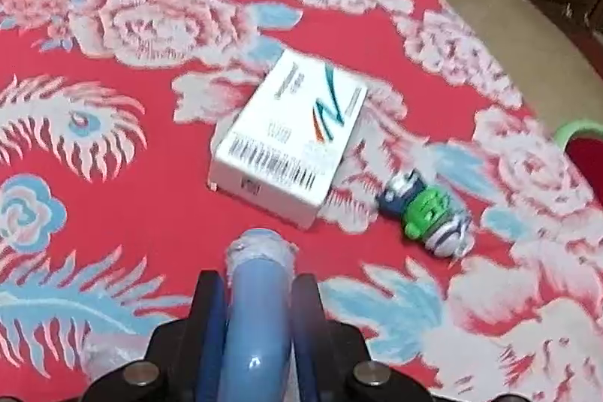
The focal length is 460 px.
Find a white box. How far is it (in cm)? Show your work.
Location: (278, 153)
Endpoints: (242, 110), (342, 157)
Size in the image = √((342 − 242)² + (157 − 110)²) = 110 px
Real size ≈ 4.9 cm
Distance from the camera = focal length × real size ÷ size in the image = 460 × 4.9 ÷ 110 = 20.5 cm
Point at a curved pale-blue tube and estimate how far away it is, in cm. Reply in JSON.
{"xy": [254, 370], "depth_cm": 8.9}
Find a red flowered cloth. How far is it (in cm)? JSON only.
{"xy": [41, 119], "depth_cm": 20.5}
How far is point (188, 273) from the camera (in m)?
0.173
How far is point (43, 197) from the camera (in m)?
0.180
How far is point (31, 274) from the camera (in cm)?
15.8
